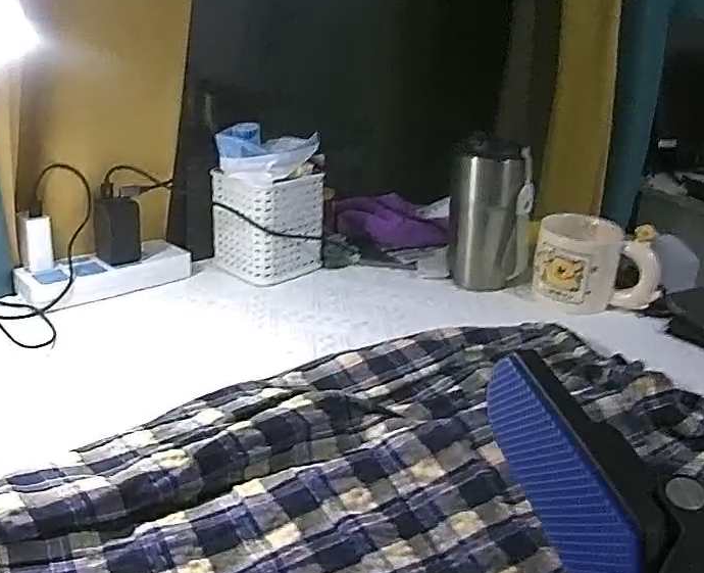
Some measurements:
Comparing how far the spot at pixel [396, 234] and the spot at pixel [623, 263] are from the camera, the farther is the spot at pixel [396, 234].
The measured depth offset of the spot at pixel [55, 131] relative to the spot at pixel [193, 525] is 26.2 centimeters.
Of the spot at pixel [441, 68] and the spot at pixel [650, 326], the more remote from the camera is the spot at pixel [441, 68].
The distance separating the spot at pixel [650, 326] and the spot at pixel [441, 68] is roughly 53.8 centimeters.
